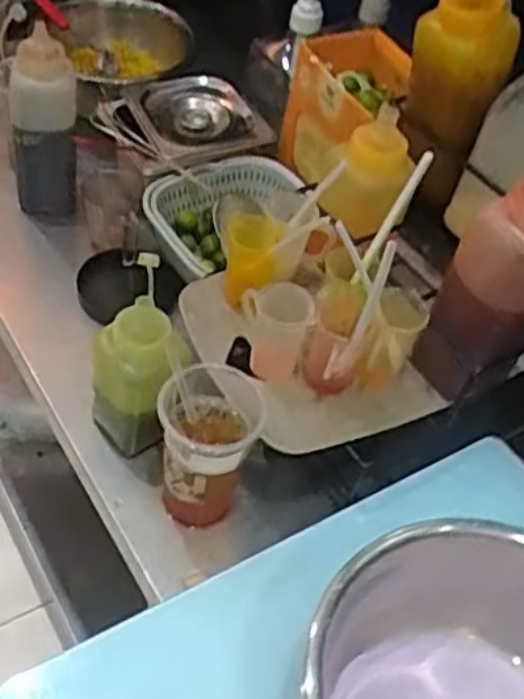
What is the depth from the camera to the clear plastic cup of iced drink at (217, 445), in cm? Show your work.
Opposite edges: (210, 363), (210, 525)
Real span across the line of sight ≈ 15.3 cm
Apparent span = 525 - 363 = 162 px
Focal length ≈ 790 px
Distance from the camera = focal length * real span / apparent span = 790 * 15.3 / 162 = 74.6 cm
